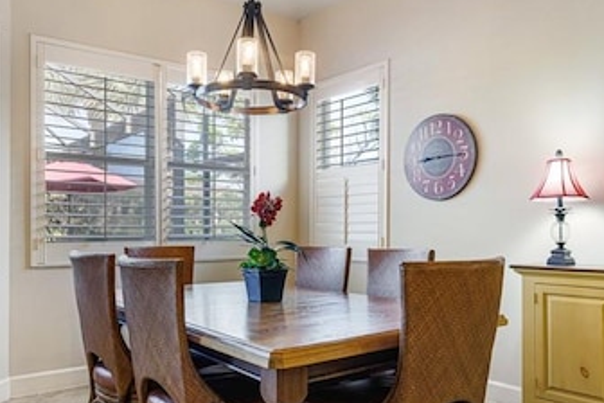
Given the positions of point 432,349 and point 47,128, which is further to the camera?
point 47,128

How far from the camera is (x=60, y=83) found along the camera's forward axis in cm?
356

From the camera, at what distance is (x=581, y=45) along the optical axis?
120 inches

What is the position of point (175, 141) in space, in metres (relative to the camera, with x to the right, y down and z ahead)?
(-0.99, -0.46, 4.07)

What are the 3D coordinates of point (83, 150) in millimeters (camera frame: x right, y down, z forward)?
(-1529, -348, 3615)

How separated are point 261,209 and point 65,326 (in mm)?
1938

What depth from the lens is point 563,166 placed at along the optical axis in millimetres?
2862

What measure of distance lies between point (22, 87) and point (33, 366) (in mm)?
1831

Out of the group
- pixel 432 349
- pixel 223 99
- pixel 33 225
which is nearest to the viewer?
pixel 432 349

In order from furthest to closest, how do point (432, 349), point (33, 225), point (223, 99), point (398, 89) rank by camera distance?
point (398, 89) > point (33, 225) > point (223, 99) > point (432, 349)

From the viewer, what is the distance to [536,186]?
3.18 meters

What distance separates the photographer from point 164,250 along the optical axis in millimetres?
3156

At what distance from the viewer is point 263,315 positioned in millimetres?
2052

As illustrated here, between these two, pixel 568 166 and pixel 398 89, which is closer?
pixel 568 166

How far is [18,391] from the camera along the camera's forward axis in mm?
3224

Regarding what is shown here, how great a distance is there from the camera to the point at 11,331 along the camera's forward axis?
323 centimetres

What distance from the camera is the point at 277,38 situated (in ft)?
15.6

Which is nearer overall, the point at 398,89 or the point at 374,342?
the point at 374,342

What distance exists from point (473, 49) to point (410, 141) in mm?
717

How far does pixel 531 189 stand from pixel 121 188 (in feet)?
9.00

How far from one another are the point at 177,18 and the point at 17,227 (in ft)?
6.56

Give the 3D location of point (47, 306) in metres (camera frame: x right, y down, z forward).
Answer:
(-1.72, 0.71, 3.39)

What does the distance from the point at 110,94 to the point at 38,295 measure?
1.50 m
